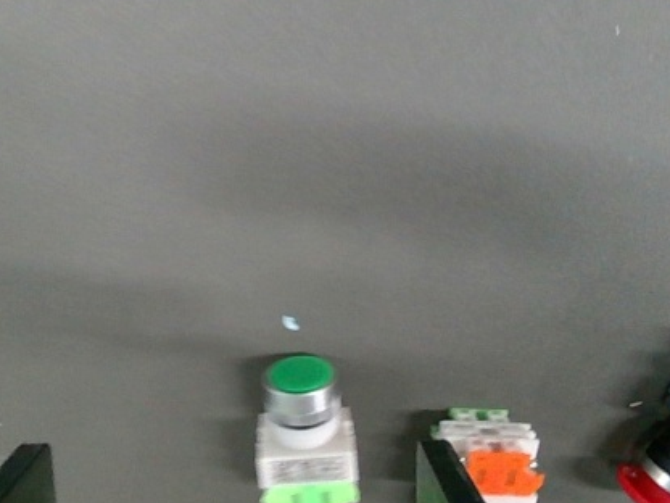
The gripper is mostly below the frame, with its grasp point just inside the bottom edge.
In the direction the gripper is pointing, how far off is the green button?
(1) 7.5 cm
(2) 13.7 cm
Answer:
1
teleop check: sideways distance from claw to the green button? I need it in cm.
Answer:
1.8 cm to the right
